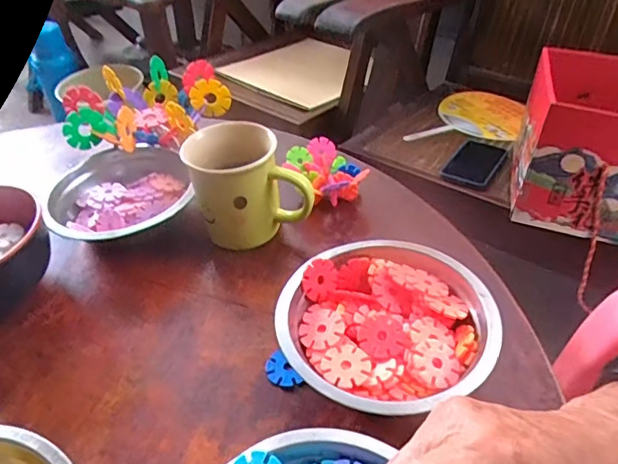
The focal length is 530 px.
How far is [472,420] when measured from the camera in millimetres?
193

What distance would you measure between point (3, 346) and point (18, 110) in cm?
151.9

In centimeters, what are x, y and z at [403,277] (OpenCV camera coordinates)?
(6.8, 3.3, 38.3)

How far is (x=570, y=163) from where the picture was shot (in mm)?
680

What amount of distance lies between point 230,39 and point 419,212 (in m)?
1.07

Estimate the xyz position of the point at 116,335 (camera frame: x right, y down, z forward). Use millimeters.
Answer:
(-149, 81, 409)

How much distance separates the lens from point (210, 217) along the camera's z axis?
456 mm

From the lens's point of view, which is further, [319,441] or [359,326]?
[359,326]

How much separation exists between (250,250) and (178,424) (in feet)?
0.56

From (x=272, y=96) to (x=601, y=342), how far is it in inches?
34.68

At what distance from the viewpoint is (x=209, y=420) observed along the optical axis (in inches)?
13.85

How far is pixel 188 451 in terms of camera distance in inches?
13.29

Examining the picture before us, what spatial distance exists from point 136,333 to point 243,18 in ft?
3.56

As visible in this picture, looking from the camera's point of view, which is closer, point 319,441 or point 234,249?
point 319,441

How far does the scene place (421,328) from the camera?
35.4cm

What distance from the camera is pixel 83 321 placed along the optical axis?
0.42 meters

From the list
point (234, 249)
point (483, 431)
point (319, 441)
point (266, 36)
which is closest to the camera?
point (483, 431)

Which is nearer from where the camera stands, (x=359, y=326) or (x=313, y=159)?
(x=359, y=326)

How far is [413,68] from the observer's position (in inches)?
42.91

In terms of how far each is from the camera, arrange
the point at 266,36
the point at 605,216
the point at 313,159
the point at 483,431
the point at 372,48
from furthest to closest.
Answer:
the point at 266,36
the point at 372,48
the point at 605,216
the point at 313,159
the point at 483,431

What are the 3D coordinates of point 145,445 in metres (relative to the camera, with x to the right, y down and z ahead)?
(-0.106, 0.139, 0.343)

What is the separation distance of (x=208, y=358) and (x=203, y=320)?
1.47 inches

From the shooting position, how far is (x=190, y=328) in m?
0.41
